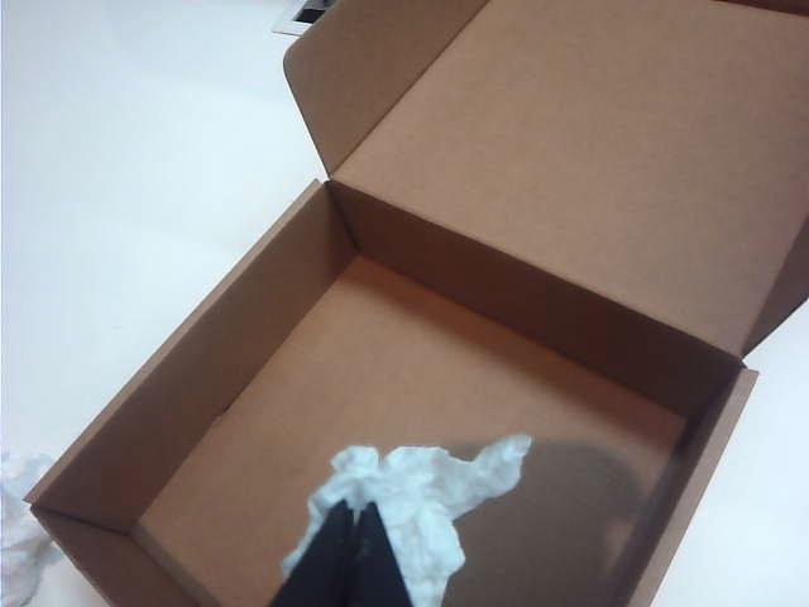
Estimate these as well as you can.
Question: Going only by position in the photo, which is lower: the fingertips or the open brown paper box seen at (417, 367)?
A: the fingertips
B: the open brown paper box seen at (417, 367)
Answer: A

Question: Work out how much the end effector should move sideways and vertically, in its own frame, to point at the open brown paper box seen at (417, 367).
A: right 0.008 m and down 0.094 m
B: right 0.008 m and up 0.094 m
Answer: A

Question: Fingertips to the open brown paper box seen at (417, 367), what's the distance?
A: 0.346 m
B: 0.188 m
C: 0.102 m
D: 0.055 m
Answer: B

